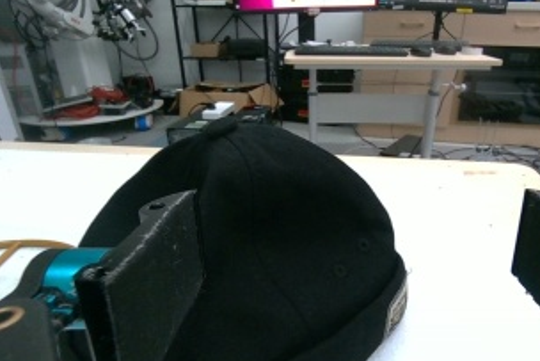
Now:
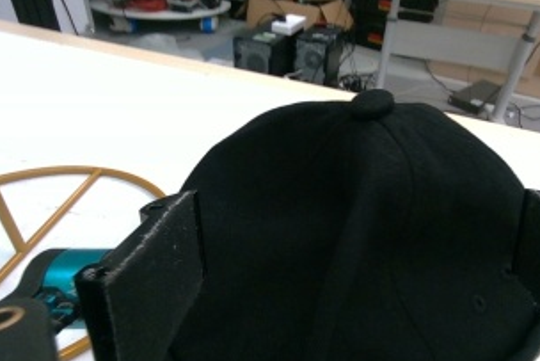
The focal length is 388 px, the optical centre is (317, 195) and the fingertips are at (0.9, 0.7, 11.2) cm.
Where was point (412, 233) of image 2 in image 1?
[264, 216]
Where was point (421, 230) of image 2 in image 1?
[271, 212]
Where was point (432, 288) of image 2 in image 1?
[295, 262]
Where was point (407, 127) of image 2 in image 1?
[246, 137]
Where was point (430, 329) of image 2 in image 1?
[295, 292]
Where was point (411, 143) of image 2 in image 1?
[247, 146]
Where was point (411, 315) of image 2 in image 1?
[277, 283]
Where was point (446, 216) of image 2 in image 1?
[289, 199]
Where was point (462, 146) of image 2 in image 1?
[294, 147]
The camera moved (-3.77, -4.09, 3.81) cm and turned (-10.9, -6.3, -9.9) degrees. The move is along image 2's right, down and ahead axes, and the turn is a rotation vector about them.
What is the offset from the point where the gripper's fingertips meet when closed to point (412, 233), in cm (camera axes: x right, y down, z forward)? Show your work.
Match in image 1: (264, 216)
Lens distortion: small
Corrected for the turn = (264, 216) rotated by (10.9, 6.3, 9.9) degrees = (310, 136)
Disparity in x = 310 − 412 = -102 px
Pixels from centre = 310 − 317 = -7 px
Depth = (focal length × move right − pixels from centre × move ahead) ÷ disparity = (388 × (-3.77) − (-7) × 3.81) ÷ (-102) = (-1462.76 − (-26.67)) ÷ (-102) = -1436.09 ÷ (-102) = 14.1 cm
Right of the camera = (x − centre x) × depth ÷ focal length = (412 − 317) × 14.1 ÷ 388 = 3.5 cm
Down from the camera = (y − centre y) × depth ÷ focal length = (233 − 195) × 14.1 ÷ 388 = 1.4 cm
Offset = (right, down, depth) − fingertips = (3.5, 1.4, 14.1) − (0.9, 0.7, 11.2) = (2.6, 0.7, 2.9) cm
Would closing now pinch that exact spot? no
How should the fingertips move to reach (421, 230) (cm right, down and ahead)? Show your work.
Match in image 1: (271, 212)
Lens distortion: small
Corrected for the turn = (271, 212) rotated by (10.9, 6.3, 9.9) degrees = (318, 134)
Disparity in x = 318 − 421 = -103 px
Pixels from centre = 318 − 317 = 1 px
Depth = (focal length × move right − pixels from centre × move ahead) ÷ disparity = (388 × (-3.77) − 1 × 3.81) ÷ (-103) = (-1462.76 − 3.81) ÷ (-103) = -1466.57 ÷ (-103) = 14.2 cm
Right of the camera = (x − centre x) × depth ÷ focal length = (421 − 317) × 14.2 ÷ 388 = 3.8 cm
Down from the camera = (y − centre y) × depth ÷ focal length = (230 − 195) × 14.2 ÷ 388 = 1.3 cm
Offset = (right, down, depth) − fingertips = (3.8, 1.3, 14.2) − (0.9, 0.7, 11.2) = (2.9, 0.6, 3.0) cm
Would closing now pinch that exact spot? no
